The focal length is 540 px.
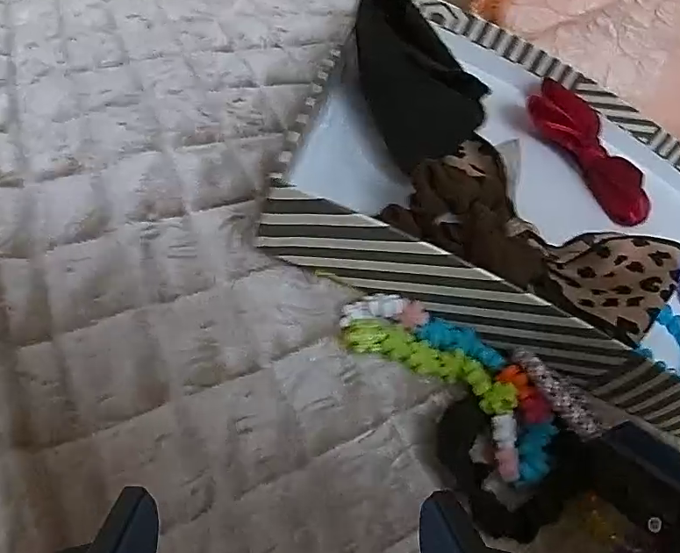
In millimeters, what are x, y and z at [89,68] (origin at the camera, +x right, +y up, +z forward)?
(-121, 110, 238)

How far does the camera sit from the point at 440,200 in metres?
0.201

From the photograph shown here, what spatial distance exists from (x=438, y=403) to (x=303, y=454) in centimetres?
5.4

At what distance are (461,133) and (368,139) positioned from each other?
1.96 inches

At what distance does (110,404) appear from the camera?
147 mm

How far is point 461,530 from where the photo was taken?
0.307 ft

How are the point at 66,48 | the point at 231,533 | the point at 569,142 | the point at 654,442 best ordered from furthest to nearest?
the point at 569,142, the point at 66,48, the point at 654,442, the point at 231,533

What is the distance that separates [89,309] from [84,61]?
0.154 m

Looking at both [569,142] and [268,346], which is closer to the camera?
[268,346]

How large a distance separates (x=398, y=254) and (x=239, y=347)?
6.1 centimetres

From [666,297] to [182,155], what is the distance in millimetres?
204

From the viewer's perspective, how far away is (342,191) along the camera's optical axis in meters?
0.227

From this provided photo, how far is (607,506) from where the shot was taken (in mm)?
175

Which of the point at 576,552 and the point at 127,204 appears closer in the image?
the point at 576,552

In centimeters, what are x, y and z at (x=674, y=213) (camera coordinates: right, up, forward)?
(24.1, 5.5, 33.7)

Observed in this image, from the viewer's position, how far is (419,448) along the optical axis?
17.0 cm

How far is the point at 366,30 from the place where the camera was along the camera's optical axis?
0.806ft

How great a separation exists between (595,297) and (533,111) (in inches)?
5.48

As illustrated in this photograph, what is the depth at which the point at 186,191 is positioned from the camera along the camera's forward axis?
0.208 meters

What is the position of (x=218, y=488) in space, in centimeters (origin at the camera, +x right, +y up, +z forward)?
(-3.4, -5.9, 14.2)

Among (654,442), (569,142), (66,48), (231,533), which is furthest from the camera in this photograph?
(569,142)

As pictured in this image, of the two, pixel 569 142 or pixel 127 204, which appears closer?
pixel 127 204

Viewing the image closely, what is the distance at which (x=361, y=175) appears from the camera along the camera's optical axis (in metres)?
0.237
